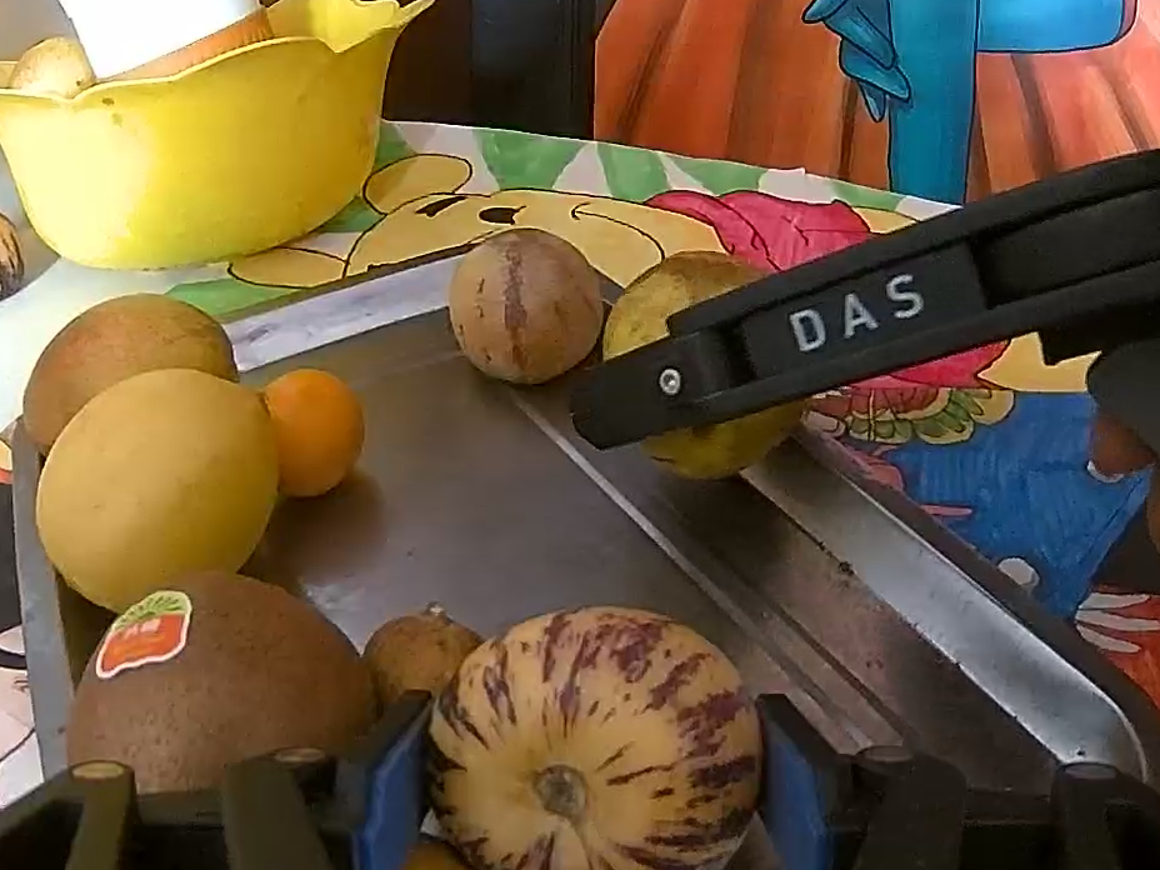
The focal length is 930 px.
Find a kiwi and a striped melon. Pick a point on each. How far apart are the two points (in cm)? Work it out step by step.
Kiwi: pixel (218, 688), depth ~ 13.5 cm
Striped melon: pixel (595, 756), depth ~ 12.1 cm
Difference in the image plane ~ 5.9 cm
Depth difference = 13.5 - 12.1 = 1.4 cm
Distance = sqrt(difference in the image plane**2 + depth difference**2) = sqrt(5.9**2 + 1.4**2) = 6.1 cm
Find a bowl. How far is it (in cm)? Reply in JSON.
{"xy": [199, 149], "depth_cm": 30.9}
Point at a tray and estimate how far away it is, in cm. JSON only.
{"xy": [936, 613], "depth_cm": 20.4}
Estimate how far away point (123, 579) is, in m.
0.185
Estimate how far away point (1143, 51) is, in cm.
57.8
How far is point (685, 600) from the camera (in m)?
0.215
